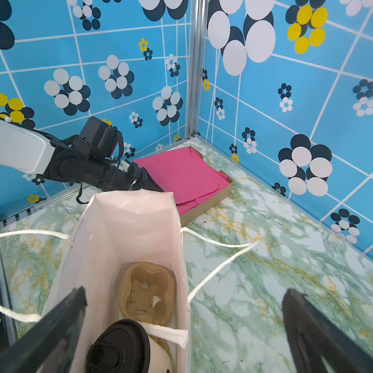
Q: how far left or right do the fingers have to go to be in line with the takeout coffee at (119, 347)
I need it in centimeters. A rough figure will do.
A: It's 8 centimeters to the left.
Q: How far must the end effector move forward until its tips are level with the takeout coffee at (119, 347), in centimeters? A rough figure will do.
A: That'd be 9 centimeters.
